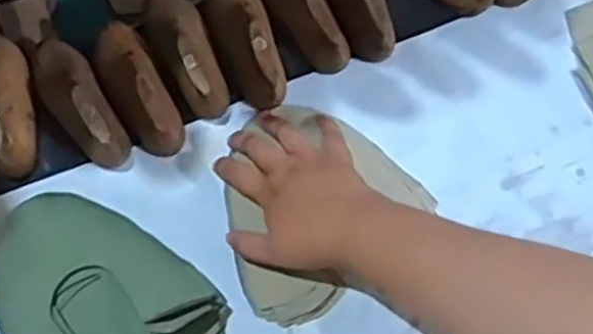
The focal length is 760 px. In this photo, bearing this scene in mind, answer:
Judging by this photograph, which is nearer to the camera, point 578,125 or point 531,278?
point 531,278

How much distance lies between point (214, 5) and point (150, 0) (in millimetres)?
61

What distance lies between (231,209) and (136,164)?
9.9cm

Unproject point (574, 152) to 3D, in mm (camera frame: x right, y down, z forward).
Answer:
(247, -12, 693)

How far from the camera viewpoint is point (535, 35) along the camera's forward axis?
0.73 m

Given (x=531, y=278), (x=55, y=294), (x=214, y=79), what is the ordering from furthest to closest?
(x=214, y=79) → (x=55, y=294) → (x=531, y=278)

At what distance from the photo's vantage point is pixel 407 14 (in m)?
0.73

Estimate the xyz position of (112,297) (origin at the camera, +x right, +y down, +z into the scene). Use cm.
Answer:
(-15.0, 10.7, 61.6)

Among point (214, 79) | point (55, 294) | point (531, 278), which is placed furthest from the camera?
point (214, 79)

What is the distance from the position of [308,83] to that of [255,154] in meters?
0.10

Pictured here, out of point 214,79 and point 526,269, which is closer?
point 526,269

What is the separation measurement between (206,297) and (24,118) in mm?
229

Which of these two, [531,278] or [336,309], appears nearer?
[531,278]

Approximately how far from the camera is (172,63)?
672 mm

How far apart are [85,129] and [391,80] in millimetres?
278

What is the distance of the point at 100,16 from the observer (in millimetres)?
892

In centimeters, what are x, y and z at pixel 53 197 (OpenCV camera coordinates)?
(-20.5, 2.6, 63.7)

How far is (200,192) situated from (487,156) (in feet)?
0.85

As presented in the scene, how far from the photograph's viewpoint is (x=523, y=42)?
0.73m

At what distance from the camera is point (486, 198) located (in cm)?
68.1

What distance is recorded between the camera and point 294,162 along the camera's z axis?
61.4 centimetres

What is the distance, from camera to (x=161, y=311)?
616 millimetres

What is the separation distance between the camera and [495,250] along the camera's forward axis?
499mm
